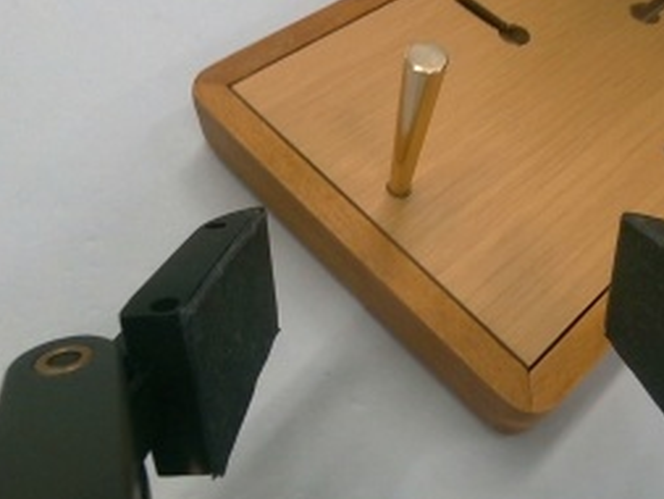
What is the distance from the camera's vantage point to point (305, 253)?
15.1 cm

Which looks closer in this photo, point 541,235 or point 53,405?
point 53,405

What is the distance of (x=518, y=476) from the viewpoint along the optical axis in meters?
0.12

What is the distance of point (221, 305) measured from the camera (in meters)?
0.08

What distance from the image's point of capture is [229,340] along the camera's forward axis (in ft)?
0.28

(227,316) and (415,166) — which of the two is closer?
(227,316)

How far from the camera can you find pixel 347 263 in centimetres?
13.6

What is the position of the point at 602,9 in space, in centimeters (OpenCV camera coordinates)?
(8.7, -7.7, 17.5)

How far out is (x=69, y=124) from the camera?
17.4 cm

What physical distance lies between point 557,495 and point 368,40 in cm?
12.9

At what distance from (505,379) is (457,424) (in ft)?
0.06

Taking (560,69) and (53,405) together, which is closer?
(53,405)

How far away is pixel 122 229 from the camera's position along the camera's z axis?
0.15 meters

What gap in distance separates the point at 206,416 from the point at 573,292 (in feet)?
0.28

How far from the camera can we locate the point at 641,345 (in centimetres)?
8.9

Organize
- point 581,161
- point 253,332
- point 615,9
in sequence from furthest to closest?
point 615,9, point 581,161, point 253,332

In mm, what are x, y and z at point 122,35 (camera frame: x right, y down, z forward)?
(-66, -69, 194)

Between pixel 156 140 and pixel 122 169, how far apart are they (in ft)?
0.04

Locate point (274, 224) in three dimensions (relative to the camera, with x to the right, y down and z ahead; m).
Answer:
(-0.015, -0.007, 0.155)

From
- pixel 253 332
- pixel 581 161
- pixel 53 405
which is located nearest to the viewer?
pixel 53 405

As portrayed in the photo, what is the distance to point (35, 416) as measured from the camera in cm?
6.4

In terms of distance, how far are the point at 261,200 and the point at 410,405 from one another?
0.222 feet
